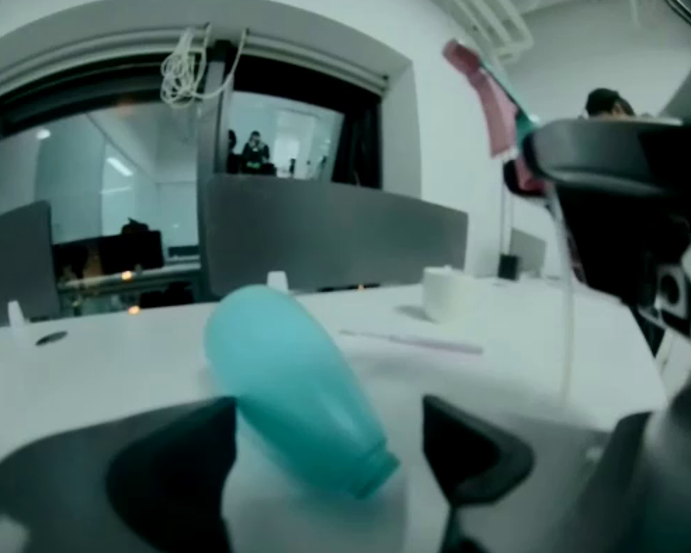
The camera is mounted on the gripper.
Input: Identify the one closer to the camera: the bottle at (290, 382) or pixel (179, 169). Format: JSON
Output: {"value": "bottle at (290, 382)"}
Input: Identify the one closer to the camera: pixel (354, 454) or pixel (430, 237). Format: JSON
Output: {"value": "pixel (354, 454)"}
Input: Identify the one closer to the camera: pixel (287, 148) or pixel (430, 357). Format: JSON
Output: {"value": "pixel (430, 357)"}
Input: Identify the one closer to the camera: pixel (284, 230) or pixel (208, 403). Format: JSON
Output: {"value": "pixel (208, 403)"}
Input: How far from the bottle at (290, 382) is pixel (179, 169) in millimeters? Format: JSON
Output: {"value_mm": 4555}
